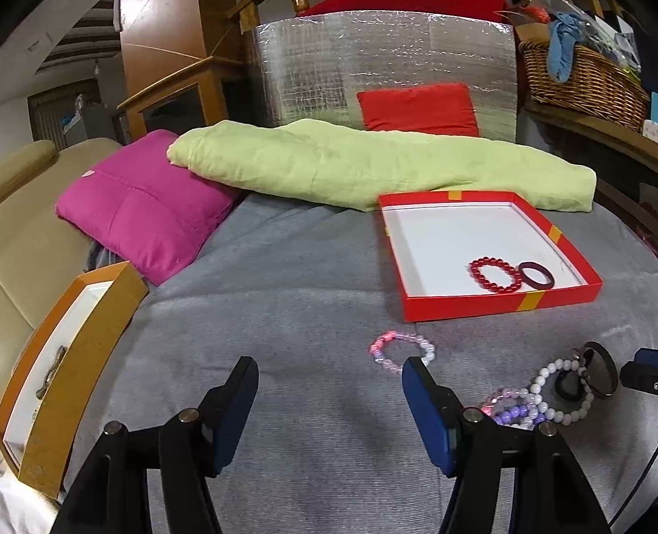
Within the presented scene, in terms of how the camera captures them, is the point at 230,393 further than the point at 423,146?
No

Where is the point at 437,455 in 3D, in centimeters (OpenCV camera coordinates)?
(3.4, 5.7, 6.5)

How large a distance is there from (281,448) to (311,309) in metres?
0.146

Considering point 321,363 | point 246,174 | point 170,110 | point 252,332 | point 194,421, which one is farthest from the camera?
point 170,110

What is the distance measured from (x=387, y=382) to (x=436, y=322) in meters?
0.084

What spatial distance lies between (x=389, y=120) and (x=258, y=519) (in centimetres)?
103.0

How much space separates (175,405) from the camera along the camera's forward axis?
20.2 cm

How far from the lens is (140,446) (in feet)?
0.179

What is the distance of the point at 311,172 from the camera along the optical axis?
432 mm

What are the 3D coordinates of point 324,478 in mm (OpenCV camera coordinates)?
(-3, 143, 146)

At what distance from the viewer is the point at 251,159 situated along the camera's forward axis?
428 mm

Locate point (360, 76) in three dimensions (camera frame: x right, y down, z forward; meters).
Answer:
(0.113, -0.700, 0.823)

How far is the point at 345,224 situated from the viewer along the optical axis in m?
0.431

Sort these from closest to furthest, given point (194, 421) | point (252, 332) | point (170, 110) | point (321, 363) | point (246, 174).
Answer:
point (194, 421) < point (321, 363) < point (252, 332) < point (246, 174) < point (170, 110)

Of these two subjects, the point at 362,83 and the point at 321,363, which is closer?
the point at 321,363

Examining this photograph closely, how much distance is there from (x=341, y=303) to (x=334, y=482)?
0.587ft

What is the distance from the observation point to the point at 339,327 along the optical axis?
25.9cm

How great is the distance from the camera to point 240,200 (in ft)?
1.746

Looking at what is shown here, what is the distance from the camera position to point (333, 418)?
0.182 meters

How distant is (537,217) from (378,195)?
0.276m

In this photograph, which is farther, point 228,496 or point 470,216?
point 470,216

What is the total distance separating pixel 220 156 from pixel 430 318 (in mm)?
414

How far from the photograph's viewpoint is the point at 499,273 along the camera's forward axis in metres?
0.278
